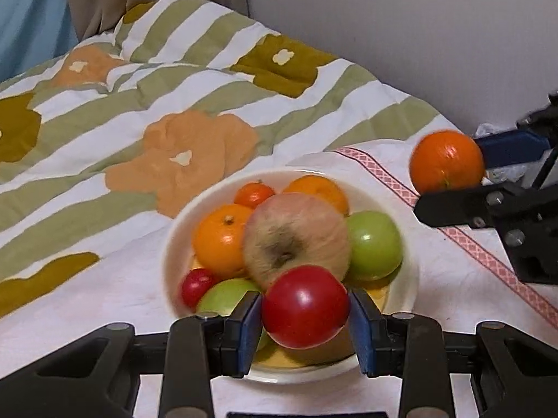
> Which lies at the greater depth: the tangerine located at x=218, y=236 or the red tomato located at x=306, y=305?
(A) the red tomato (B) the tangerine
B
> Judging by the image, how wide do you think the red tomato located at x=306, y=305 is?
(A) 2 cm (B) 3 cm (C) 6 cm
B
